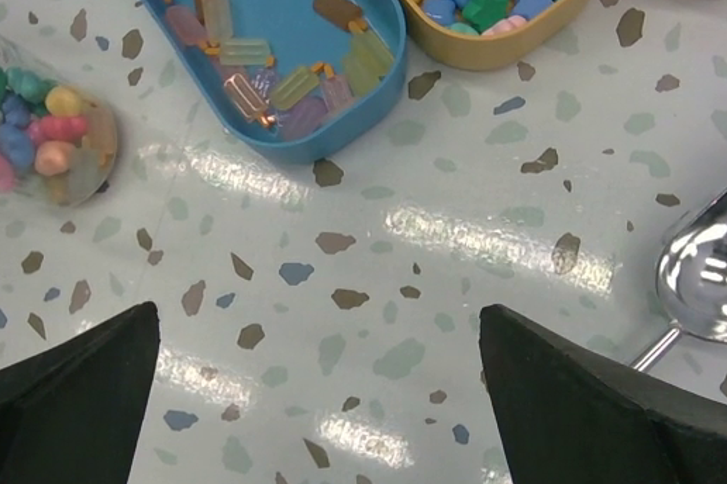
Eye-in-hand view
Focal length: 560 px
Measured from the camera, the silver scoop is 24 cm away.
To line the gripper up with the silver scoop, it needs to move 17 cm right.
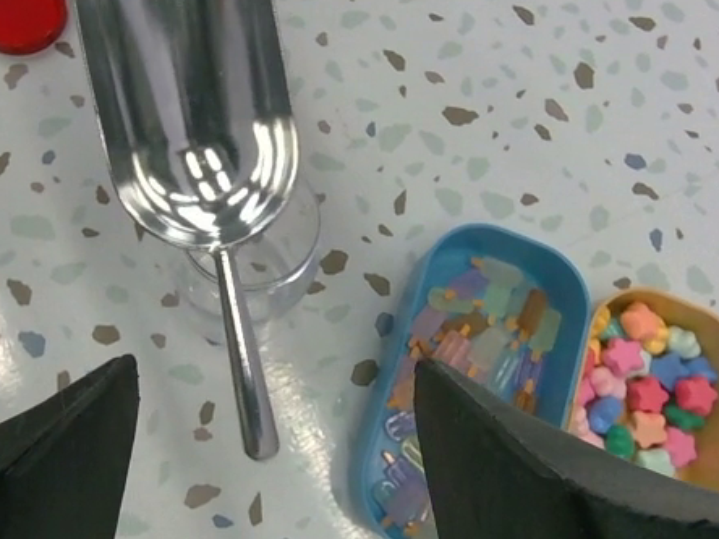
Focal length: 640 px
Measured from the camera, the silver scoop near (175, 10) is 19 cm away.
To line the gripper up with the silver scoop, it needs to move 3 cm left.
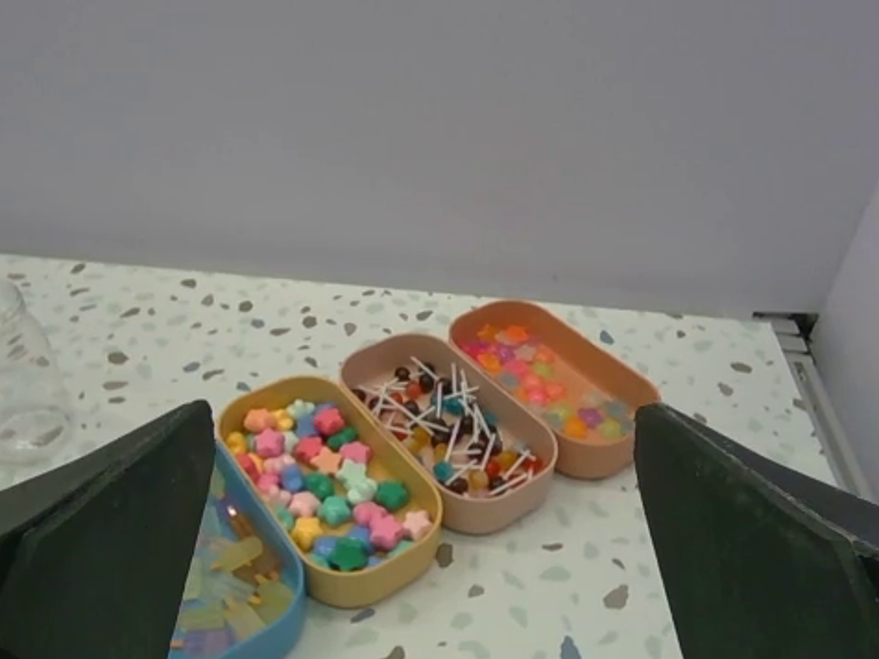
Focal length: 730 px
Measured from the camera, the yellow tray near (337, 589) is 45 cm away.
To line the gripper up with the yellow tray near (337, 589), it needs to move 5 cm left.
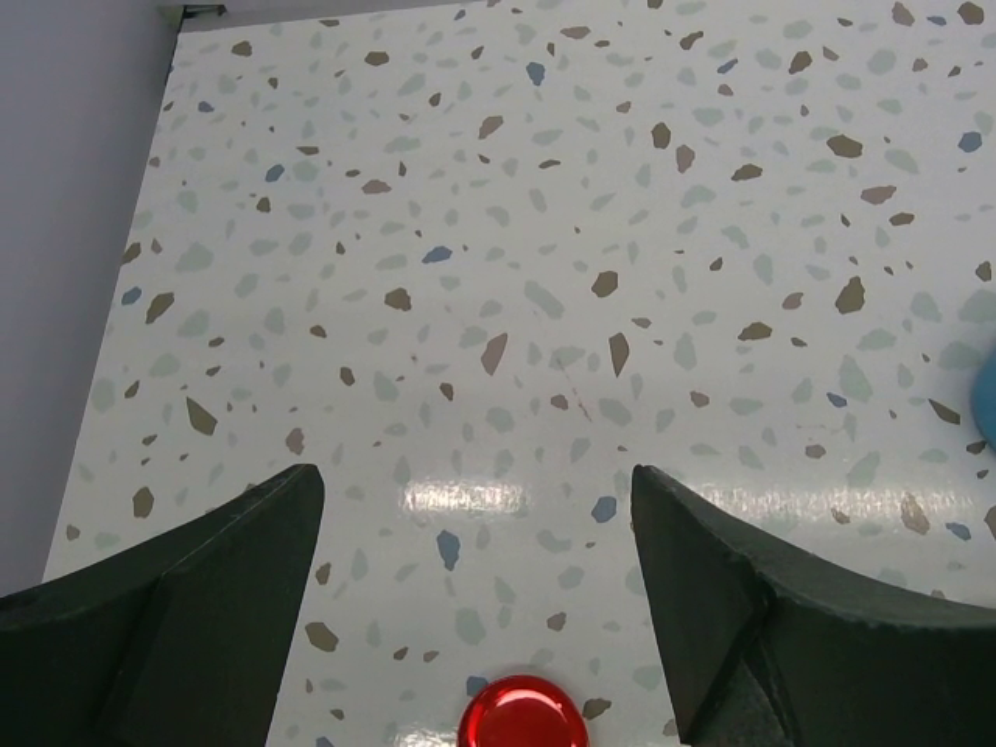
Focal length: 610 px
Measured from the camera, the red lid is 29 cm away.
